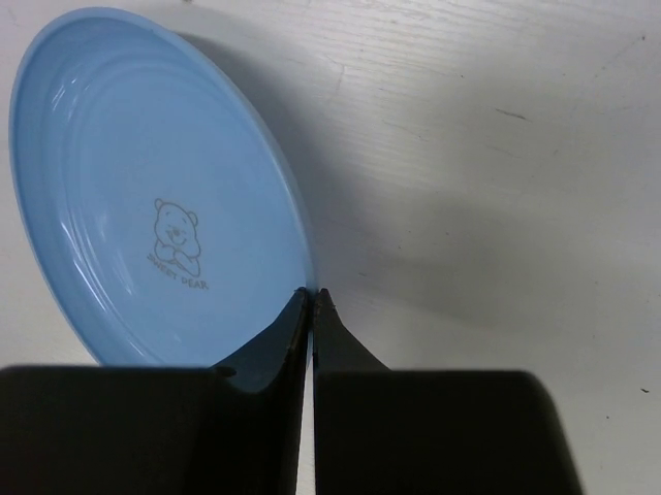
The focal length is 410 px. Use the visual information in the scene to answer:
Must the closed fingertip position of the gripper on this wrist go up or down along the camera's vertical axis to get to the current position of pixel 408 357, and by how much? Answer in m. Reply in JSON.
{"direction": "down", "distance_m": 0.040}

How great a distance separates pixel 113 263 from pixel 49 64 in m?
0.11

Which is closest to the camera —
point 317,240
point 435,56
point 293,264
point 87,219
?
point 435,56

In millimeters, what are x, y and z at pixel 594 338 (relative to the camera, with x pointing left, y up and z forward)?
(-122, -39, 185)

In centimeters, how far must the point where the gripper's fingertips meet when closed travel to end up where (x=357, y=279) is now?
6.3

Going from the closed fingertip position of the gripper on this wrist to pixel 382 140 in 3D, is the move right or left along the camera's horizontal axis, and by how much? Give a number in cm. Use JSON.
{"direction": "right", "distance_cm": 2.9}

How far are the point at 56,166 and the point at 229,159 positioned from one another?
11.6 cm

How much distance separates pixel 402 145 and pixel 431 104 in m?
0.02

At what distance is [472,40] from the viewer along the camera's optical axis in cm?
14.8

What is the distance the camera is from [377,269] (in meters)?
0.20

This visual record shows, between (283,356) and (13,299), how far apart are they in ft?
1.10

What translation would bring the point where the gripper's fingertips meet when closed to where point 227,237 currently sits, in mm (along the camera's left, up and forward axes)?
(44, 24, 49)

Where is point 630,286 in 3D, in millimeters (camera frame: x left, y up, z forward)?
(-127, -14, 170)

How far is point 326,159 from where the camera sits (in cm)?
18.5

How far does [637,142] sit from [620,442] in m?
0.15

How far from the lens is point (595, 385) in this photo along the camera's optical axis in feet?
0.64

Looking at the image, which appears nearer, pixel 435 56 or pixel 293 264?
pixel 435 56

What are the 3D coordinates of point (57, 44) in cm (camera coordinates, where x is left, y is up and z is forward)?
(12.4, 9.5, 18.1)

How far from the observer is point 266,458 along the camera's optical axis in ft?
0.20

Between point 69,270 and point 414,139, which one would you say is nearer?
point 414,139

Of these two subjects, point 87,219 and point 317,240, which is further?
point 87,219

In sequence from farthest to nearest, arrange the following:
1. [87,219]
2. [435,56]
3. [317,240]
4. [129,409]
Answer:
[87,219], [317,240], [435,56], [129,409]

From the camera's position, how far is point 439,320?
20.5cm

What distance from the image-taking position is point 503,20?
14.2cm

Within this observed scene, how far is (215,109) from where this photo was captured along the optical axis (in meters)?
0.17

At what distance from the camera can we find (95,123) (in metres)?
0.20
